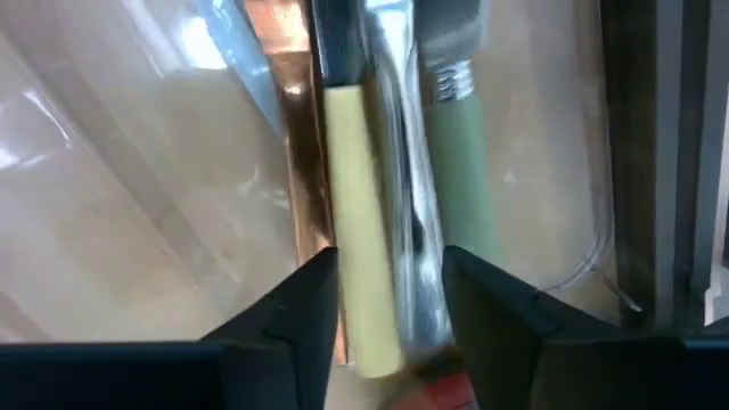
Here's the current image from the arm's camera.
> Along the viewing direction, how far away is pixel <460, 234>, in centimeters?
11.7 centimeters.
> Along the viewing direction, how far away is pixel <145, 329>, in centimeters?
13.9 centimeters.
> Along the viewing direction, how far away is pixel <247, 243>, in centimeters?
12.7 centimeters.
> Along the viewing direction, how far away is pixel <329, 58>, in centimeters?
9.0 centimeters.
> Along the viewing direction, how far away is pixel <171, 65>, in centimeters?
10.1 centimeters.
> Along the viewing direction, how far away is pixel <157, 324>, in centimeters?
13.9 centimeters.
